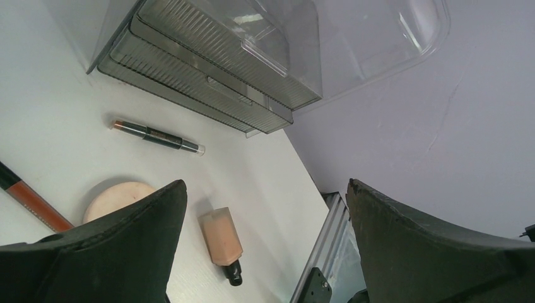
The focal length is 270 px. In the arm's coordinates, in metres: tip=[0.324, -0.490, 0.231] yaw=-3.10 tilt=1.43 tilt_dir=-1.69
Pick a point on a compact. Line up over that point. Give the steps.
Compact: pixel (116, 197)
Where the gripper would land: (110, 233)
Offset right in the image ~ -0.008 m (as if seen from straight overhead; perspective puts the point's pixel right of the landing spot)
Offset up in the image ~ 0.033 m
Image right, in the arm's axes = (cos(yaw), sin(yaw)) = (cos(-3.10), sin(-3.10)) = (-0.999, -0.042)
Image up, in the arm's axes = (-sin(yaw), cos(yaw)) = (0.042, -0.999)
Move = offset right * image right + offset up * image up = -0.008 * (-0.999, -0.042) + 0.033 * (0.042, -0.999) = (0.009, -0.033) m
New position = tip + move = (0.324, -0.490) + (0.009, -0.033) = (0.333, -0.523) m
Length of the move = sqrt(0.009**2 + (-0.033)**2) = 0.034 m
Lined up already (within 0.02 m)? 0.034 >= 0.02, so no
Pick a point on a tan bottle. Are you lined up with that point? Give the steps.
Tan bottle: pixel (223, 240)
Where the gripper would land: (110, 233)
Offset right in the image ~ 0.124 m
Offset up in the image ~ 0.006 m (as if seen from straight overhead; perspective puts the point's pixel below the landing spot)
Image right, in the arm's axes = (cos(yaw), sin(yaw)) = (cos(-3.10), sin(-3.10)) = (-0.999, -0.042)
Image up, in the arm's axes = (-sin(yaw), cos(yaw)) = (0.042, -0.999)
Move = offset right * image right + offset up * image up = 0.124 * (-0.999, -0.042) + 0.006 * (0.042, -0.999) = (-0.124, -0.011) m
New position = tip + move = (0.324, -0.490) + (-0.124, -0.011) = (0.200, -0.501) m
Length of the move = sqrt((-0.124)**2 + (-0.011)**2) = 0.124 m
Lined up (within 0.02 m)? 0.124 >= 0.02, so no
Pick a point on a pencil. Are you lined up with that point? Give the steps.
Pencil: pixel (157, 135)
Where the gripper would land: (110, 233)
Offset right in the image ~ 0.019 m
Offset up in the image ~ 0.117 m
Image right, in the arm's axes = (cos(yaw), sin(yaw)) = (cos(-3.10), sin(-3.10)) = (-0.999, -0.042)
Image up, in the arm's axes = (-sin(yaw), cos(yaw)) = (0.042, -0.999)
Move = offset right * image right + offset up * image up = 0.019 * (-0.999, -0.042) + 0.117 * (0.042, -0.999) = (-0.014, -0.118) m
New position = tip + move = (0.324, -0.490) + (-0.014, -0.118) = (0.310, -0.608) m
Length of the move = sqrt((-0.014)**2 + (-0.118)**2) = 0.119 m
Lined up (within 0.02 m)? 0.119 >= 0.02, so no
